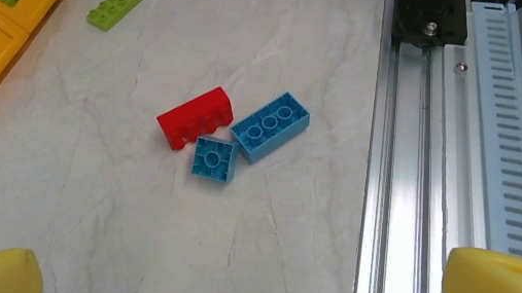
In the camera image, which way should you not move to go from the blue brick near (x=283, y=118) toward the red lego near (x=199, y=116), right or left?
right

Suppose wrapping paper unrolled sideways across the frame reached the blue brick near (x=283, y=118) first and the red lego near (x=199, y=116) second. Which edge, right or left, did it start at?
right

